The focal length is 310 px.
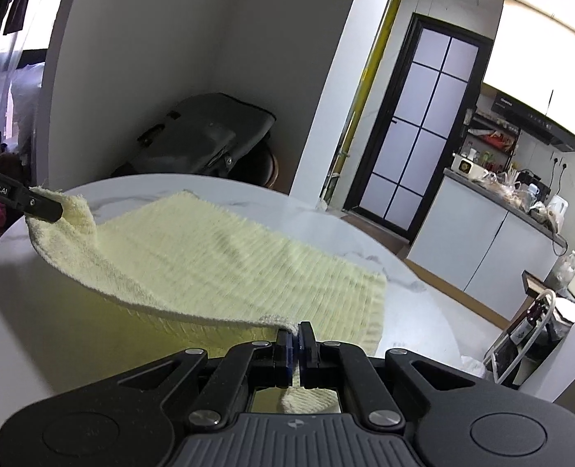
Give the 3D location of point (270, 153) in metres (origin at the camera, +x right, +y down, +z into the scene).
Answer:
(-0.053, -0.246, 0.913)

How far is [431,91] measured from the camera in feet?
6.899

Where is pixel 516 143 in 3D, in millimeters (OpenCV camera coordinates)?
(1679, -710, 1723)

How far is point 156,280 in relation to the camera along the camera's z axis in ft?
0.880

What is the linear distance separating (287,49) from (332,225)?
0.681 metres

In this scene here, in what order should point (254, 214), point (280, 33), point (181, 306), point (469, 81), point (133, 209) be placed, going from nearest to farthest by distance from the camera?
point (181, 306), point (133, 209), point (254, 214), point (280, 33), point (469, 81)

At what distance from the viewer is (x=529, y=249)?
59.29 inches

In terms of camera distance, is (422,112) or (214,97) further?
(422,112)

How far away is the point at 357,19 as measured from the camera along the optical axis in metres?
0.783

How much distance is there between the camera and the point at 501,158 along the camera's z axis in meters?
1.823

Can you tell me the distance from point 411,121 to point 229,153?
1990mm

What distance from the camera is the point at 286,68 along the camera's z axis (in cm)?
88.1

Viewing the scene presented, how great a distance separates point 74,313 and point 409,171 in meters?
2.564

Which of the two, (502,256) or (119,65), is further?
(502,256)

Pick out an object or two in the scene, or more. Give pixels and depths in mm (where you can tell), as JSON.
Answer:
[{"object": "dark-framed glass door", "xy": [415, 139]}, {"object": "kitchen counter", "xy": [501, 196], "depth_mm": 1578}]

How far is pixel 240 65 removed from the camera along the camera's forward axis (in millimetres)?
964

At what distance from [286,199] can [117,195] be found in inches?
11.72

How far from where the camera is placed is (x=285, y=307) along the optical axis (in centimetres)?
28.9
